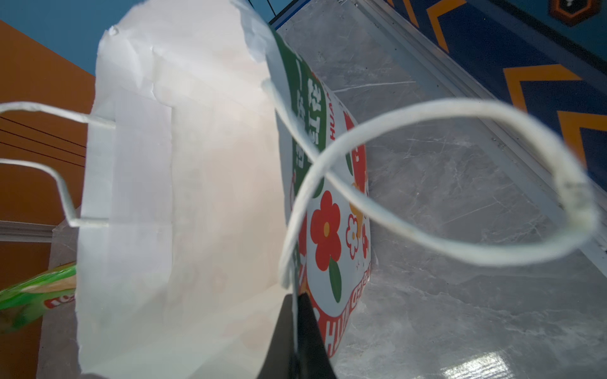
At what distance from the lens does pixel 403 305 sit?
10.81 inches

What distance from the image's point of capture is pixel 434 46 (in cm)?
39.9

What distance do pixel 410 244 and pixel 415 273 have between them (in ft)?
0.113

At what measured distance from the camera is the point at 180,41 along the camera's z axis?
13.2cm

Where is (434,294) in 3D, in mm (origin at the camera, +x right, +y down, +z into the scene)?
(173, 129, 265)

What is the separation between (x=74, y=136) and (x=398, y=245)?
78.1 centimetres

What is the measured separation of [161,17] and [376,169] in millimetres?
301

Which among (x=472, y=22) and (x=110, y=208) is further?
(x=472, y=22)

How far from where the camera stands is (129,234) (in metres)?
0.172

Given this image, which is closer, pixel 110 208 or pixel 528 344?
pixel 110 208

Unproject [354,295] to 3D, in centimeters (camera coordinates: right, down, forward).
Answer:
(4.7, 8.4, 17.0)

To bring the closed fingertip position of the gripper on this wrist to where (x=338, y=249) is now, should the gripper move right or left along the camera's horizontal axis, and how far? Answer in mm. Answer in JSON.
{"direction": "right", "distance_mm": 29}

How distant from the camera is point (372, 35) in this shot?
1.330 feet

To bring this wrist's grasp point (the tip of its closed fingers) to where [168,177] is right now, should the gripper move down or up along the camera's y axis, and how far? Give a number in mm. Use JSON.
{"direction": "up", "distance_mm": 55}

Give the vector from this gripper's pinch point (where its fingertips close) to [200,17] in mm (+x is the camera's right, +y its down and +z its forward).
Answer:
(-49, -132, 16)

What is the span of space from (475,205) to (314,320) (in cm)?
29.6

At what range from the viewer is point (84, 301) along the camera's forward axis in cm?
15.6

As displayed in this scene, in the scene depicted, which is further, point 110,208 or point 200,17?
point 110,208

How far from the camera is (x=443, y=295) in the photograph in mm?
261

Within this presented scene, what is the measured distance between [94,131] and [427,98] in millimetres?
406

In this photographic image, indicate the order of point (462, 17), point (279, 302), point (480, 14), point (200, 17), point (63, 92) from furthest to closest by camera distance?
point (63, 92)
point (462, 17)
point (480, 14)
point (279, 302)
point (200, 17)

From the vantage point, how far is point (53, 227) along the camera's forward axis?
750mm

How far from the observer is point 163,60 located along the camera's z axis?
0.150m

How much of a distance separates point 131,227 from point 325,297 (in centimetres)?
16.2

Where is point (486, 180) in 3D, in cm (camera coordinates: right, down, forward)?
(24.4, -0.4, 27.3)

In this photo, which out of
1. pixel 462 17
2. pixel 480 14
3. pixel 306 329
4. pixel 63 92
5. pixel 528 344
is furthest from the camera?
pixel 63 92

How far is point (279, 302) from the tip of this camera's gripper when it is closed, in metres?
0.113
